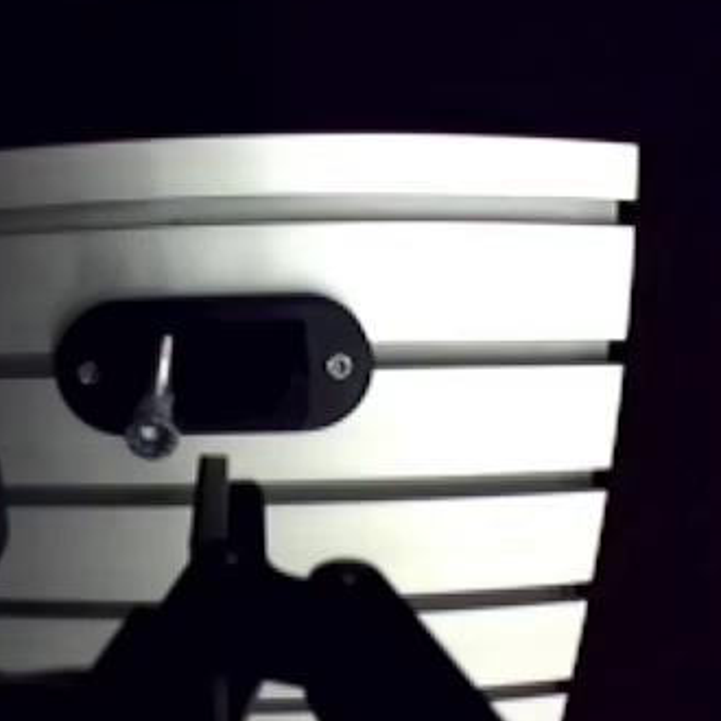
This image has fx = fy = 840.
How wide is the black oval holder from the gripper's point of view?
Answer:
Just about 43 mm.
Could you tell me how long the black oval holder is in the real world?
Answer:
I make the black oval holder about 103 mm.
